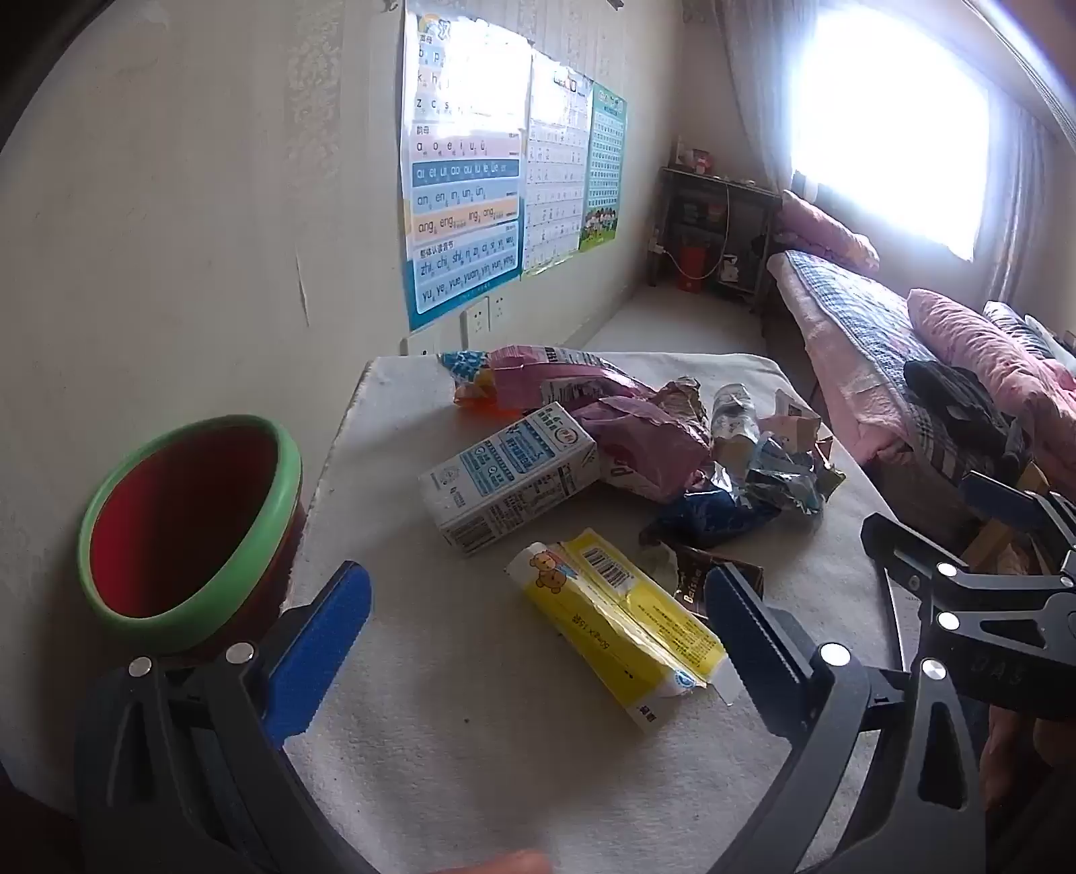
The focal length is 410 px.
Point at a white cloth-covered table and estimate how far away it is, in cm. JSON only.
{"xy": [470, 772], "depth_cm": 15.8}
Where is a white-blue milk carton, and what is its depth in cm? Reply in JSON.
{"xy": [510, 479], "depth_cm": 25.1}
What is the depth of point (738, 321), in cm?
190.6
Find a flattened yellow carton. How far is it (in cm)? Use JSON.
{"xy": [619, 618], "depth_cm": 18.9}
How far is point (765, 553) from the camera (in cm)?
27.3
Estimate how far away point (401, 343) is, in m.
0.648
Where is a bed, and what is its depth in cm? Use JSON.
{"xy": [859, 331], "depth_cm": 62.8}
